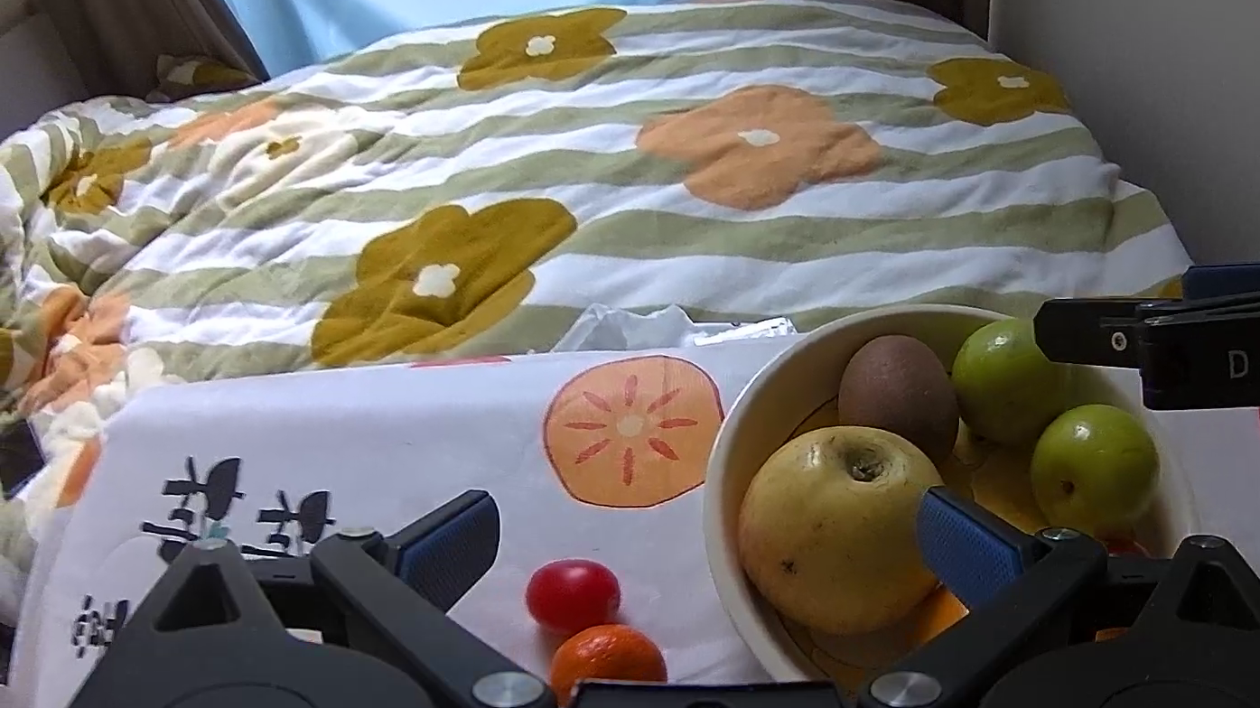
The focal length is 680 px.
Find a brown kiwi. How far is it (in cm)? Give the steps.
Pixel: (896, 386)
Endpoints: (847, 366), (957, 417)
Size in pixels = sqrt((957 - 847)**2 + (417 - 366)**2) = 121 px
Physical size ~ 5.1 cm
Distance from the camera = focal length * physical size / size in pixels = 680 * 5.1 / 121 = 28.7 cm
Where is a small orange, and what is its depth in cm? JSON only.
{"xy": [609, 656], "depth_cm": 20.0}
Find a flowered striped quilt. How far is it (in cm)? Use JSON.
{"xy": [630, 187], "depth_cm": 74.1}
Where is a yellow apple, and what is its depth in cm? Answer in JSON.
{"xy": [832, 525], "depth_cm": 19.8}
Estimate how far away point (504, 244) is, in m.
0.683
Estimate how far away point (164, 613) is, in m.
0.065
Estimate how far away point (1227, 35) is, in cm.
63.7
